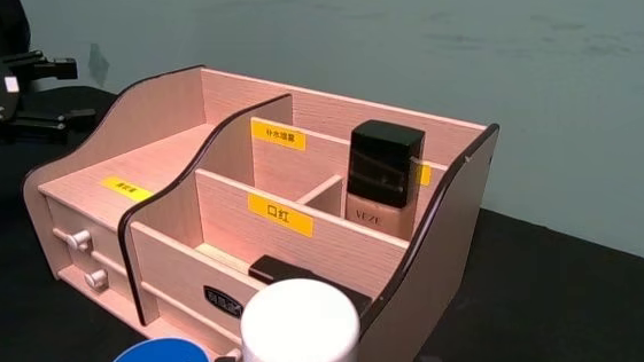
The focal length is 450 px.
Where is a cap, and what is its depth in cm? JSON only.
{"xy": [385, 147], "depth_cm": 25.0}
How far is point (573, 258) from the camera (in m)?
0.403
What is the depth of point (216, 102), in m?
0.430
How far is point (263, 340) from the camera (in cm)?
12.9
